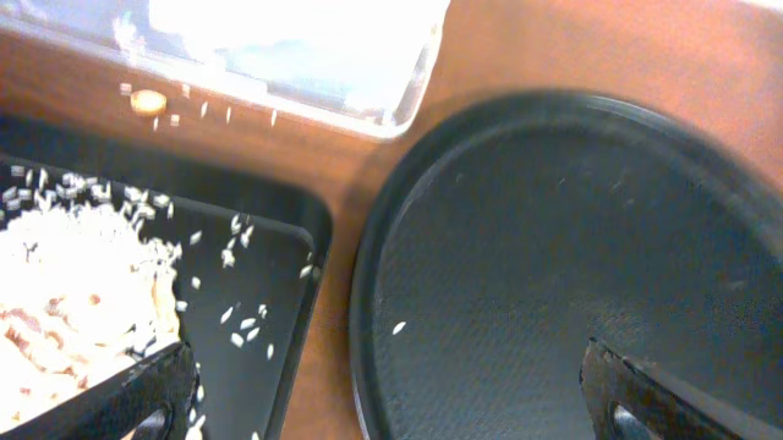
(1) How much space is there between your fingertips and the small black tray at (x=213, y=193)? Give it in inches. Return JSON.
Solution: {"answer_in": 7.6}
